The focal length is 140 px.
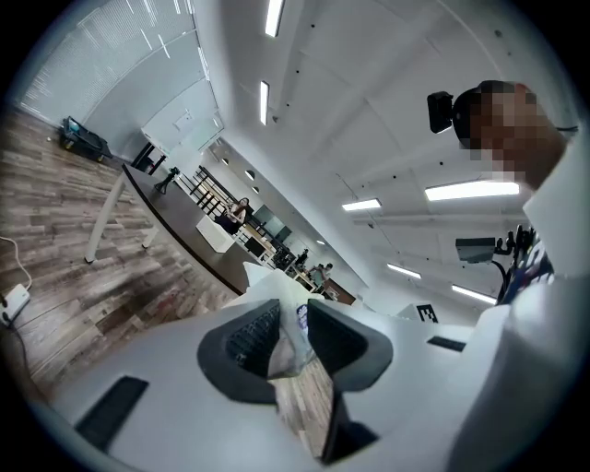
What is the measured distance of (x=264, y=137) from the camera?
4.038 meters

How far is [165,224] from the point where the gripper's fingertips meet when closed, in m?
0.743

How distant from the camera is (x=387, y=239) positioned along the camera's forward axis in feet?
12.946

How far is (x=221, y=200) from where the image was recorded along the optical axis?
3370mm

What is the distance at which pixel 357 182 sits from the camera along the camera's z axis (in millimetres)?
3442

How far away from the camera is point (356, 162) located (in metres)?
3.016

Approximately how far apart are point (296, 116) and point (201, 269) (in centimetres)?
411.9

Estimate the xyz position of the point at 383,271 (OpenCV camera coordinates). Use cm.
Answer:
(370.8, 160.6, 514.8)

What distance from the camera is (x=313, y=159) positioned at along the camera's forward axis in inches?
155.67

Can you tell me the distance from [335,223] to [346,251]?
3.636 ft

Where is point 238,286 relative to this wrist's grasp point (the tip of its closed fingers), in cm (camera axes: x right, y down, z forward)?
(-29.1, 21.5, 54.2)

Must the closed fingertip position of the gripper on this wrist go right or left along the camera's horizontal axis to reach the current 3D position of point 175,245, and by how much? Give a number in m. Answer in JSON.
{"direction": "left", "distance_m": 0.572}

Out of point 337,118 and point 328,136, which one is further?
point 328,136

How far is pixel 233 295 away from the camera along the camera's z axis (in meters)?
0.630

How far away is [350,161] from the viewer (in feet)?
10.211

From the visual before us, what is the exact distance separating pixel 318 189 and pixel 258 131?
284.9cm

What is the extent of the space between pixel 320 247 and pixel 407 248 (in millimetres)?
3306

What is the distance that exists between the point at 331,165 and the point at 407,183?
208.4 centimetres

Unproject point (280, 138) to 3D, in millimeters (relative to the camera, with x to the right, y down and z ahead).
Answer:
(-453, -3158, 4122)

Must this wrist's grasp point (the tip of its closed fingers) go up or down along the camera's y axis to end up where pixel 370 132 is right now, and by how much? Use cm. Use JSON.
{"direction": "up", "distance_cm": 203.7}

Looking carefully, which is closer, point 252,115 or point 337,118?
point 337,118

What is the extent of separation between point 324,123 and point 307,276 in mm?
4281

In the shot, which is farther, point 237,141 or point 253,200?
point 253,200

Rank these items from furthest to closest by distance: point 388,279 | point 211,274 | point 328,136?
point 388,279 → point 328,136 → point 211,274

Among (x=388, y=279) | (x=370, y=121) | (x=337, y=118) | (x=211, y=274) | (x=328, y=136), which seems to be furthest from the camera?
(x=388, y=279)

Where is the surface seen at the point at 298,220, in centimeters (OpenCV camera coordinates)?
(16.6, -52.6, 585.3)

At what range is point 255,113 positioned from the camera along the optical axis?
3.392m
